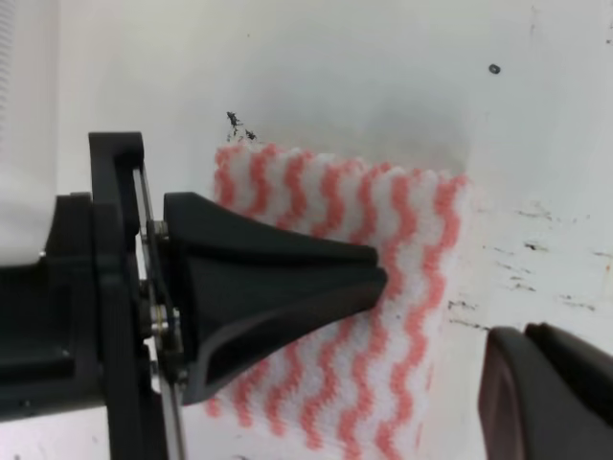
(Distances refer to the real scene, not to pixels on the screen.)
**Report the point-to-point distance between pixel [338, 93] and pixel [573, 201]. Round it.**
4 inches

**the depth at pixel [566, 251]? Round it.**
8 inches

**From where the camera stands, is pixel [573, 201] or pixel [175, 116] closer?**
pixel [573, 201]

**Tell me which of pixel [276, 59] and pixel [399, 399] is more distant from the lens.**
pixel [276, 59]

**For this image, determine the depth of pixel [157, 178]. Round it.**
10 inches

